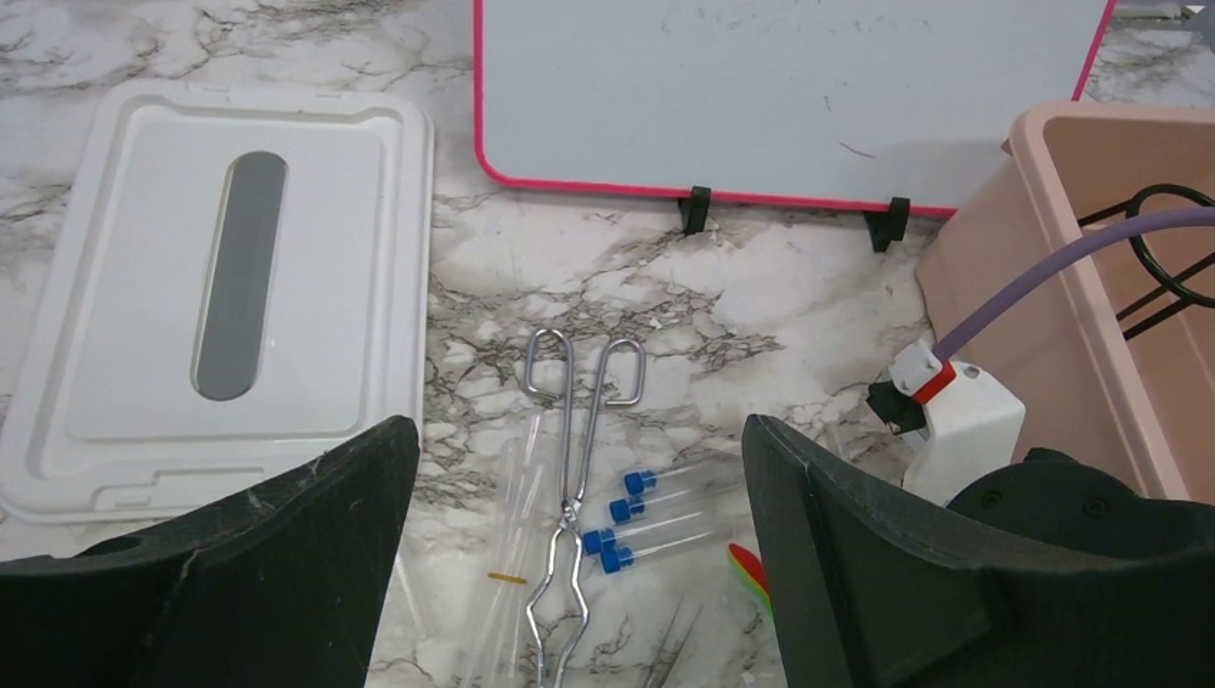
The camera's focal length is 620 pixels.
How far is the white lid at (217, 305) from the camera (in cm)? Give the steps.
Real span ≈ 21.2 cm
Endpoints: (43, 299), (424, 314)
Span in the image = √((424 - 43)² + (314 - 299)²) = 381 px
Distance from the camera = focal length × real span / span in the image = 620 × 21.2 / 381 = 34.5 cm
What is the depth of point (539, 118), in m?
0.41
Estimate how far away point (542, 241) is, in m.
0.43
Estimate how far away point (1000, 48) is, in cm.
41.3
